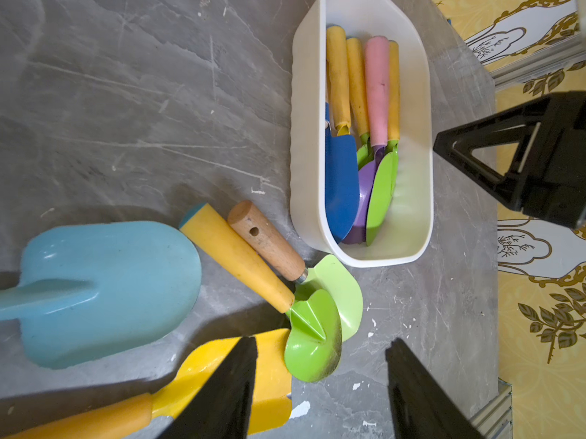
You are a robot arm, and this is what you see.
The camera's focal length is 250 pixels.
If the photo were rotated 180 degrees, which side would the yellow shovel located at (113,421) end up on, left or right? Right
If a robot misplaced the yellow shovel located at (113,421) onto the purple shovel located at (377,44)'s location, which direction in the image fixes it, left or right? Left
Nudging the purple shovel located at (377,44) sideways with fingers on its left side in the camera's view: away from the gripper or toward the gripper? Away from the gripper
